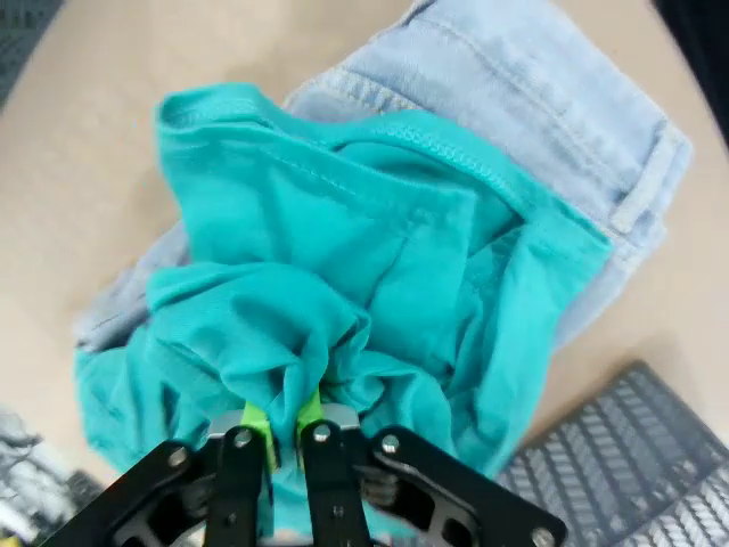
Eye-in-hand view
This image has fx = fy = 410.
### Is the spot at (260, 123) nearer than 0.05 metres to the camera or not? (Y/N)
N

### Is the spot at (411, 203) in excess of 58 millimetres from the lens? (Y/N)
Y

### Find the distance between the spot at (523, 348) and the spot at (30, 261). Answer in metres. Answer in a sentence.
Between the spot at (523, 348) and the spot at (30, 261), the distance is 0.320 metres.

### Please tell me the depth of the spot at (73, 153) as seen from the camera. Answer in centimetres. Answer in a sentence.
Measured from the camera, the spot at (73, 153) is 20.0 centimetres away.

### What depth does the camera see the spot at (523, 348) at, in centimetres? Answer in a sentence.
The spot at (523, 348) lies at roughly 16.3 centimetres from the camera.

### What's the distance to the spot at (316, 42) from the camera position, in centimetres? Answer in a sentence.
The depth of the spot at (316, 42) is 18.1 centimetres.

